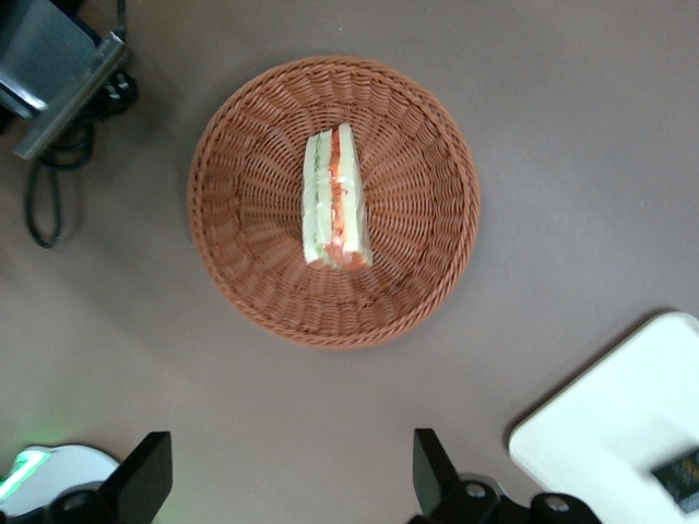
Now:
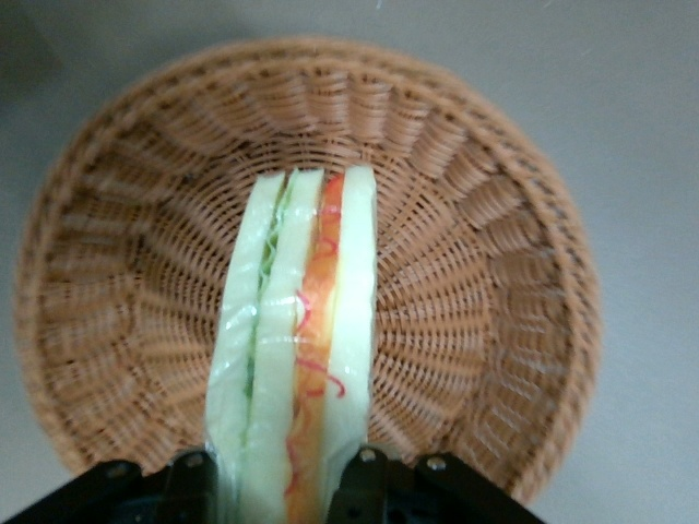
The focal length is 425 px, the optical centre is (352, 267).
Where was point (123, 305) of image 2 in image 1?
[235, 215]
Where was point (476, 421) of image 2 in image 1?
[434, 245]
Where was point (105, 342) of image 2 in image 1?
[230, 235]
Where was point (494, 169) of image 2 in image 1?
[408, 102]
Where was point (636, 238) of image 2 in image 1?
[507, 127]
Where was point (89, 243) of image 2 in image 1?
[217, 180]
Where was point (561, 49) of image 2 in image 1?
[442, 31]
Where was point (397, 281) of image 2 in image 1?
[375, 174]
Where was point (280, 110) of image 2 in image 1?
[299, 94]
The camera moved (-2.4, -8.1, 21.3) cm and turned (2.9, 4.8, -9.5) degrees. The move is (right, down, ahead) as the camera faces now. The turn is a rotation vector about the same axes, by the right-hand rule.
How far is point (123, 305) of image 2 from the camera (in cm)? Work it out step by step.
In image 1: (235, 215)
Lens distortion: small
Without the rotation = (235, 215) rotated by (-2.9, -4.8, 9.5) degrees = (205, 214)
Disparity in y = 214 − 305 = -91 px
Pixels from centre = 214 − 267 = -53 px
Depth = (focal length × move down − pixels from centre × move ahead) / disparity = (425 × (-8.1) − (-53) × 21.3) / (-91) = (-3442.5 − (-1128.9)) / (-91) = -2313.6 / (-91) = 25.4 cm
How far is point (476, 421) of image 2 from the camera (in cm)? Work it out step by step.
In image 1: (434, 245)
Lens distortion: small
Without the rotation = (434, 245) rotated by (-2.9, -4.8, 9.5) degrees = (398, 277)
Disparity in y = 277 − 421 = -144 px
Pixels from centre = 277 − 267 = 10 px
Depth = (focal length × move down − pixels from centre × move ahead) / disparity = (425 × (-8.1) − 10 × 21.3) / (-144) = (-3442.5 − 213) / (-144) = -3655.5 / (-144) = 25.4 cm
